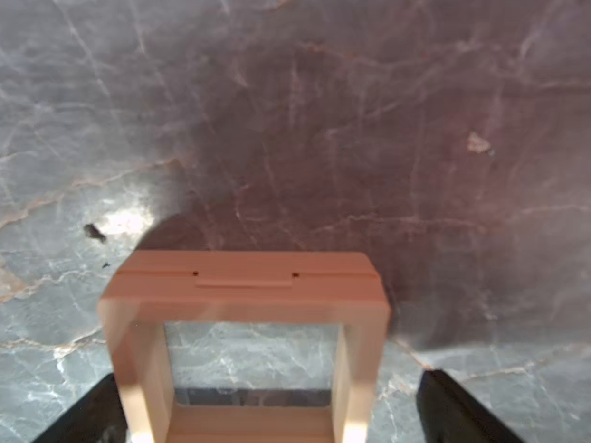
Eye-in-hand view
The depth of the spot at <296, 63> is 7.1 centimetres.
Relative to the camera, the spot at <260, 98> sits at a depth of 7.4 centimetres.
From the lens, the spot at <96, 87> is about 7.0 centimetres away.
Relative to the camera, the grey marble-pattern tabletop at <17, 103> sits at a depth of 7.0 centimetres.
